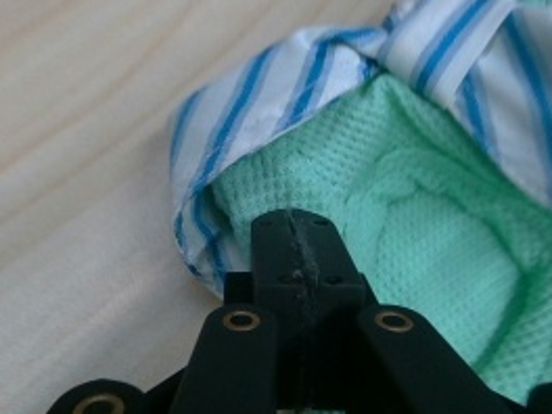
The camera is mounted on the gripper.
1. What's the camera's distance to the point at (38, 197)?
Somewhere near 0.121 m.
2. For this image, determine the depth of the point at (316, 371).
Estimated at 0.077 m.
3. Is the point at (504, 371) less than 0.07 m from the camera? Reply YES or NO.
NO
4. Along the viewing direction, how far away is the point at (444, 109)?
It's 0.109 m away.
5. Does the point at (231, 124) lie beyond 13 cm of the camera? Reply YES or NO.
NO
